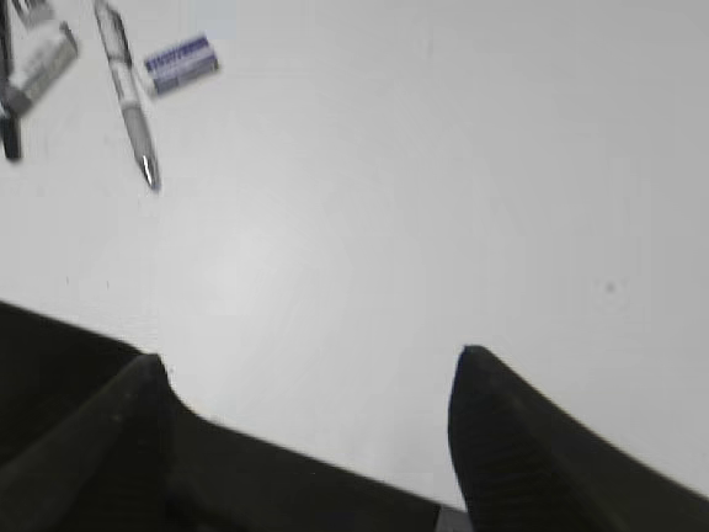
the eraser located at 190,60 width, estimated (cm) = 2.3
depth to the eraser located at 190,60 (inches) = 14.6
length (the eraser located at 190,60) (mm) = 49
